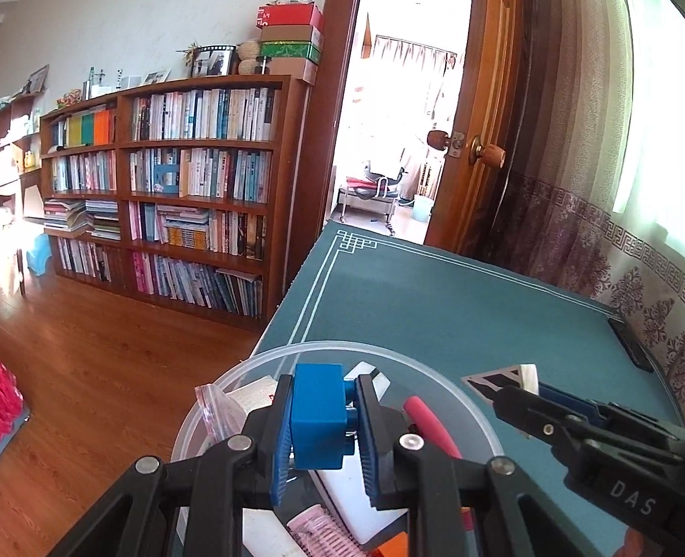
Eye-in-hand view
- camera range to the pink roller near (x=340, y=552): 11.5 cm
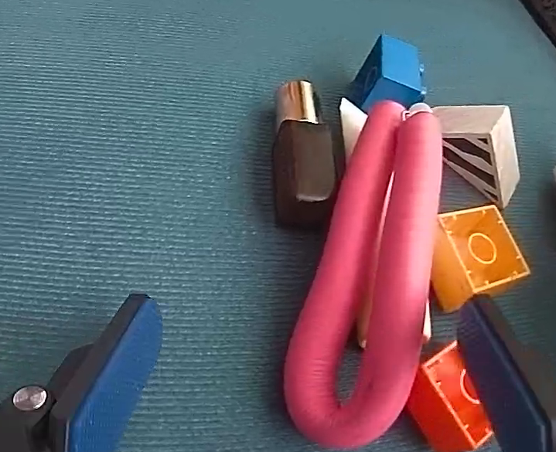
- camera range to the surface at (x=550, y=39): 33.8 cm
